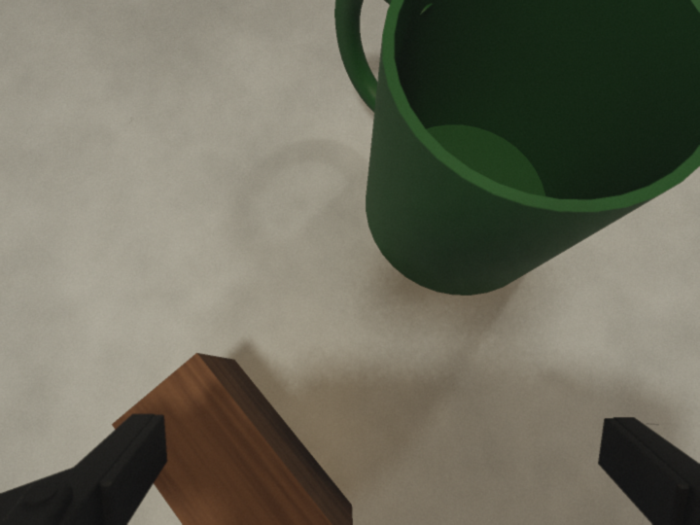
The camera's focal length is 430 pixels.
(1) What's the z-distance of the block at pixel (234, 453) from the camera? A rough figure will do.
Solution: 130mm
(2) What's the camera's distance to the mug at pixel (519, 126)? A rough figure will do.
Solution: 196mm
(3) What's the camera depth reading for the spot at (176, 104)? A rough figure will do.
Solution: 218mm
